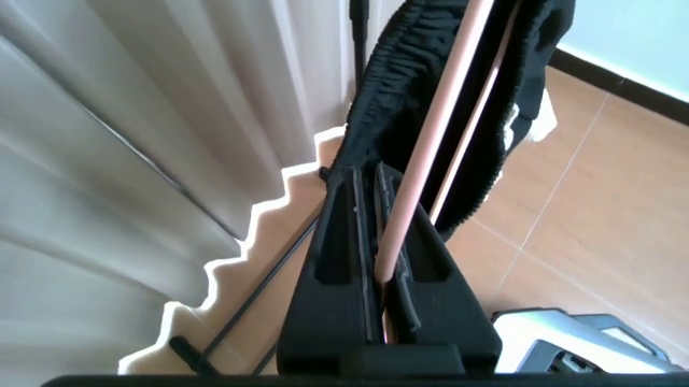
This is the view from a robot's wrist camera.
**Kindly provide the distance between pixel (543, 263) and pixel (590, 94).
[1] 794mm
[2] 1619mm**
[1]

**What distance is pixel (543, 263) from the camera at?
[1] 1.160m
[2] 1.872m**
[1]

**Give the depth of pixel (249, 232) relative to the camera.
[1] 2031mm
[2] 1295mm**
[2]

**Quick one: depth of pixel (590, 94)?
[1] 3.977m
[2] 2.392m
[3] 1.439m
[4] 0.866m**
[3]

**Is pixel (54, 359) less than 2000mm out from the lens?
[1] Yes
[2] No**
[1]

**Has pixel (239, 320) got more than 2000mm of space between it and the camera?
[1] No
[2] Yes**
[1]

